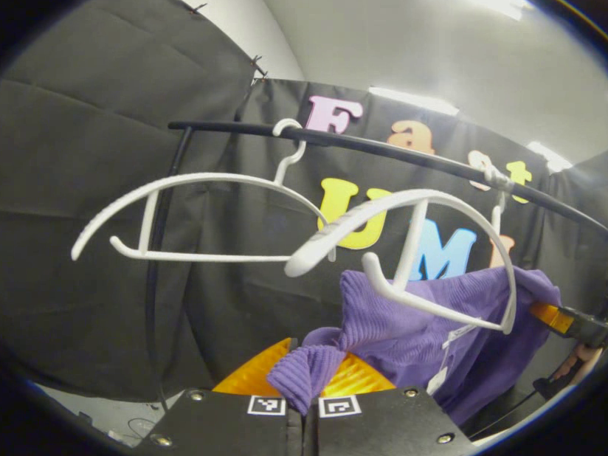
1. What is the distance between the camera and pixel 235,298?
That's 89.2 cm.
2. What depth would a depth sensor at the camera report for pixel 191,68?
Roughly 70.3 cm.
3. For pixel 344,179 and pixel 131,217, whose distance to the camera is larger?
Probably pixel 344,179.
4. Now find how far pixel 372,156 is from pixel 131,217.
Looks like 105.1 cm.
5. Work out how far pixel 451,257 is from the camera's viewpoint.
It's roughly 91.3 cm from the lens.
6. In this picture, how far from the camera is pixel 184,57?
64.6 cm.
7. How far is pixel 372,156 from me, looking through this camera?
The depth is 103.1 cm.
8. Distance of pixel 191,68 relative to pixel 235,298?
~114.1 cm
